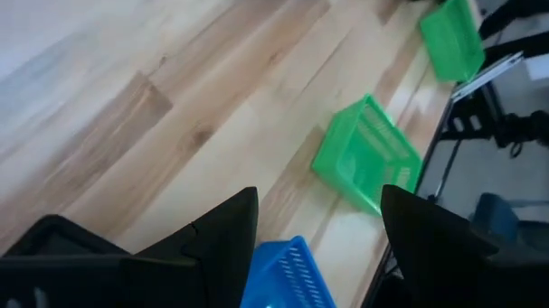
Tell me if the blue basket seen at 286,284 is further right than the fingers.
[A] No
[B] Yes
[A]
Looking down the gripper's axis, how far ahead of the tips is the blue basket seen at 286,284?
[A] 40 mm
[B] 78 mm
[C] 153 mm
[C]
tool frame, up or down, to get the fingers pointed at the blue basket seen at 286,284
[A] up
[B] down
[B]
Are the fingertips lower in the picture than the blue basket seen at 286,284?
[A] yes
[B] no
[B]
